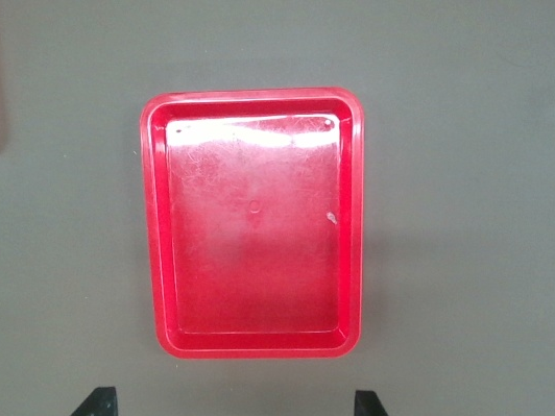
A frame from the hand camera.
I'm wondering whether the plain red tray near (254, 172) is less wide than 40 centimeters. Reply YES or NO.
YES

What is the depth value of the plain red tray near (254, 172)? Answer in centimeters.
approximately 51.0 centimeters

